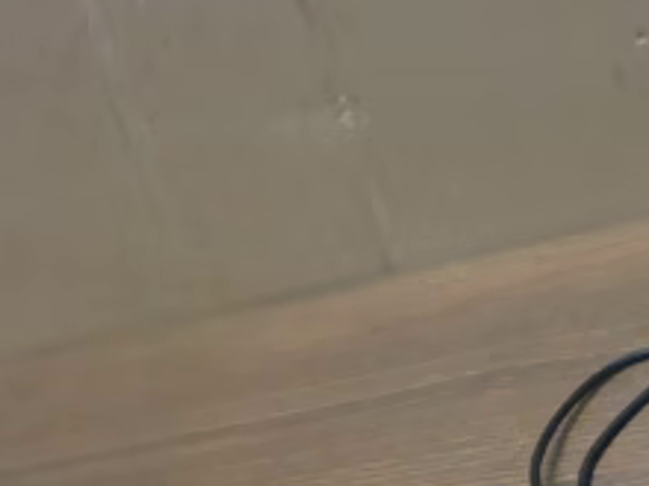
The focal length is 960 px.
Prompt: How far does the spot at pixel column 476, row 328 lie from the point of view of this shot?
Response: 21.5 inches

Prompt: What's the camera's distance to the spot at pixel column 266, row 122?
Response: 25.4 inches

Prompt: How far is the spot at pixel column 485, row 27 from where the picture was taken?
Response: 23.0 inches

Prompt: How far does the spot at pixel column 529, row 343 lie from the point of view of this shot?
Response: 20.1 inches

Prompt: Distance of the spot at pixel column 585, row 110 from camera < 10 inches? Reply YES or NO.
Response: NO

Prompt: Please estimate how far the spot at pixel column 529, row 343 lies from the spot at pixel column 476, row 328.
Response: 1.7 inches

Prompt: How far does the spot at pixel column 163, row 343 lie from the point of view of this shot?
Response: 27.2 inches

